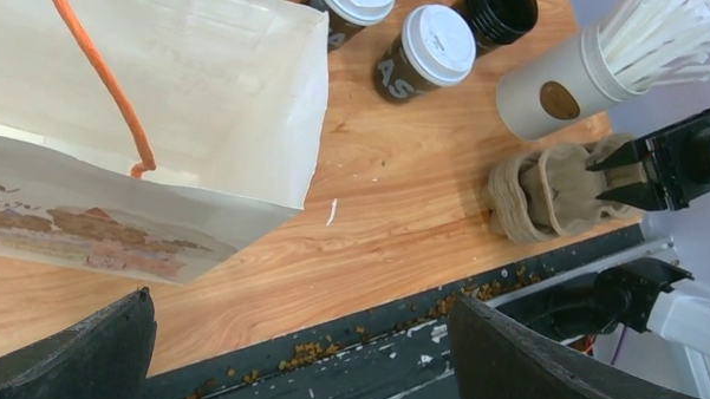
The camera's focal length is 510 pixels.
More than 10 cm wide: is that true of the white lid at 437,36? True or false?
False.
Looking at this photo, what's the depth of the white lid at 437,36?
53.5 cm.
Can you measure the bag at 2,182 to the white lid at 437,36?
44.9 cm.
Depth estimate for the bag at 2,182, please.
23.9 cm.
